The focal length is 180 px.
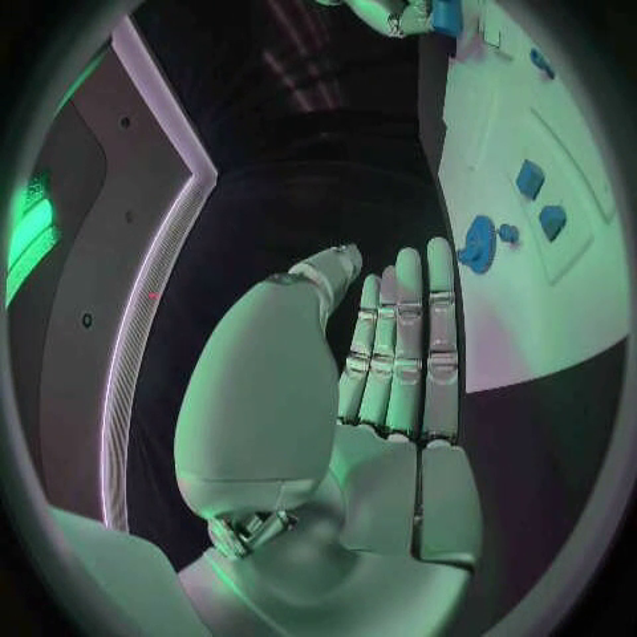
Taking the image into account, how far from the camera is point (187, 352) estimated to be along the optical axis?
2.692 ft

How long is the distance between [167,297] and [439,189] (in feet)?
4.985

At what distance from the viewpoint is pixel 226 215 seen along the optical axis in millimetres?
1029

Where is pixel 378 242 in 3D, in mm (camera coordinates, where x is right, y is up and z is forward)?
(241, 250, 693)

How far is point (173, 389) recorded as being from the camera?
790mm

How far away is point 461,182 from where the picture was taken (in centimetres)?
21.5

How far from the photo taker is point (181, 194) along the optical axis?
1.038 m

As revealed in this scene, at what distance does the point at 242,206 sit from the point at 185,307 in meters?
0.619

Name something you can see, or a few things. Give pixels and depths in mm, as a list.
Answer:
- round blue wheel (477,244): 168 mm

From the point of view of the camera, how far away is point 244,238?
906mm

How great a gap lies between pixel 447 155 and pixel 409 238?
42.7 centimetres

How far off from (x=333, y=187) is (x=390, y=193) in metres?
0.291

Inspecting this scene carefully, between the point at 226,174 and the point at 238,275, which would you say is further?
the point at 226,174

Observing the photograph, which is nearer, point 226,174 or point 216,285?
point 216,285

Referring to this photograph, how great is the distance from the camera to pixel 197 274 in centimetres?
95.5

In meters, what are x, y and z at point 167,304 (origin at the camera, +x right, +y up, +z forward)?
(-1.056, 0.072, 0.978)

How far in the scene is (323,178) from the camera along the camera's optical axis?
877mm
